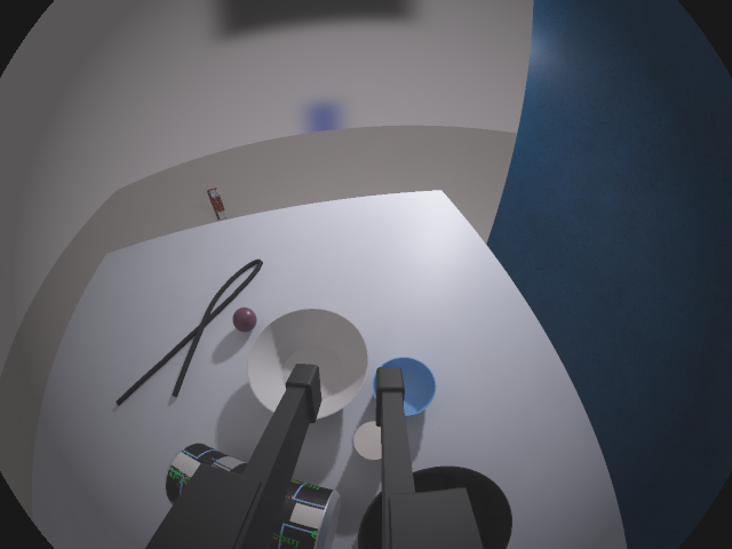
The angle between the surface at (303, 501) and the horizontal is 43 deg.
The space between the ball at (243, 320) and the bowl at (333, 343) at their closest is 3 centimeters.
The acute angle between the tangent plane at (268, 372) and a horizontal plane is 50 deg.
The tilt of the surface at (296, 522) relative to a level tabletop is 15 deg.
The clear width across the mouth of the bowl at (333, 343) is 11 centimeters.
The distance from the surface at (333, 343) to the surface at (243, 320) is 10 centimeters.
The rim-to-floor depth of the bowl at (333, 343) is 3 centimeters.
